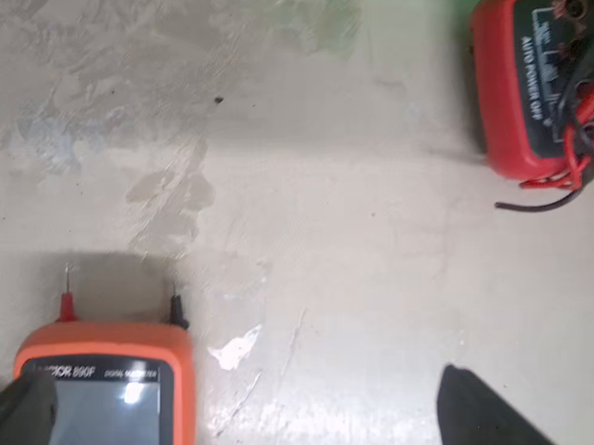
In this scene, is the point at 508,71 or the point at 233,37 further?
the point at 233,37

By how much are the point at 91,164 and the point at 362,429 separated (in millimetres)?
198

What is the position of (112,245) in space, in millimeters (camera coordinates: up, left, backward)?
(-11, 102, -213)

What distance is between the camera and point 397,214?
0.228m

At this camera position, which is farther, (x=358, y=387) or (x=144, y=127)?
(x=358, y=387)

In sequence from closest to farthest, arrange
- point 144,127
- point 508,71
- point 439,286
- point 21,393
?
point 21,393, point 508,71, point 144,127, point 439,286

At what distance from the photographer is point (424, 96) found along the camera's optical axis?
0.224 metres

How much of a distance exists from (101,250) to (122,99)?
0.078 metres

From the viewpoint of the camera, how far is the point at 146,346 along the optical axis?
181 millimetres

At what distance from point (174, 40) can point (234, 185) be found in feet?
0.271

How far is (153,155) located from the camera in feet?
0.692

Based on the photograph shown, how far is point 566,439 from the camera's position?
249 mm

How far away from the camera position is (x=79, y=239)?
211 millimetres

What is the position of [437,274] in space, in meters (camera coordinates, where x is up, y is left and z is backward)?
(-0.024, -0.073, -0.234)

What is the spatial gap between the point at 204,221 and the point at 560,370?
20.3 centimetres

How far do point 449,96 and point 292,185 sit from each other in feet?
0.320

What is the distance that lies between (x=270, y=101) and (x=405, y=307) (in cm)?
12.7

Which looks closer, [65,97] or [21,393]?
[21,393]

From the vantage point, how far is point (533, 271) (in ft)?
0.785

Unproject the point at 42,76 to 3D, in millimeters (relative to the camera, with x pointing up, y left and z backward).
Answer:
(75, 141, -200)

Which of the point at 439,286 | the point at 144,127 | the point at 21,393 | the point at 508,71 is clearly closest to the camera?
the point at 21,393

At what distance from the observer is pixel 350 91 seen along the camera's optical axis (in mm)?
219

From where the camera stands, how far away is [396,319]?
23.4 cm
